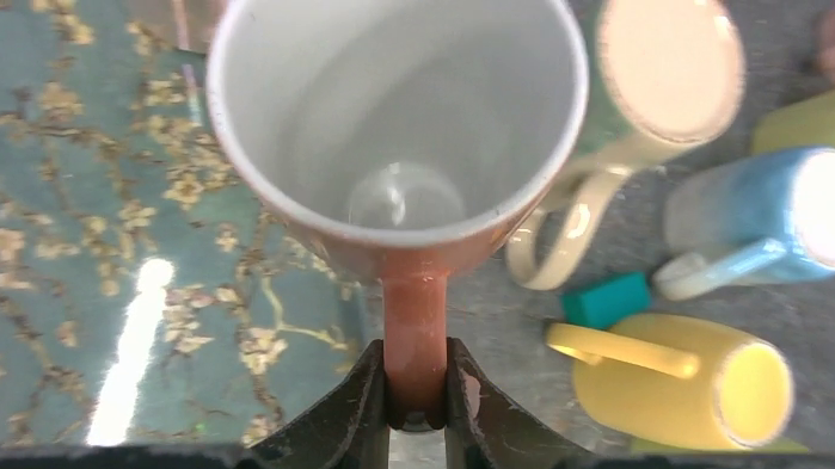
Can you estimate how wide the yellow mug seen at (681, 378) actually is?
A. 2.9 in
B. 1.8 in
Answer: A
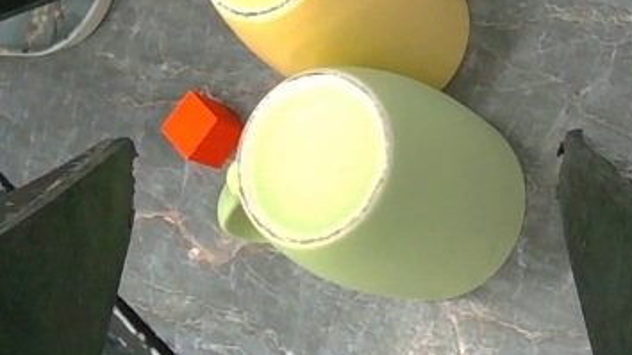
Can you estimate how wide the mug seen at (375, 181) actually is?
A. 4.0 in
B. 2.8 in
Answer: B
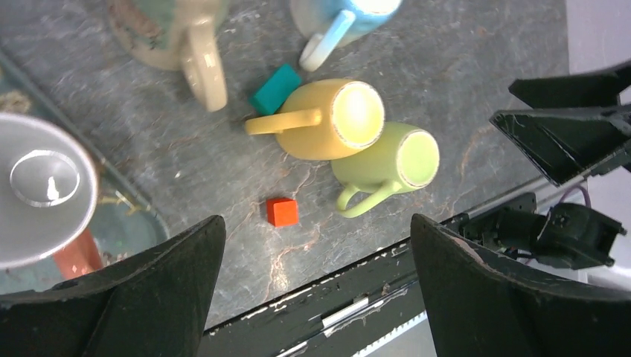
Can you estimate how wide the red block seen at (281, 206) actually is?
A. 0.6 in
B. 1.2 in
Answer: B
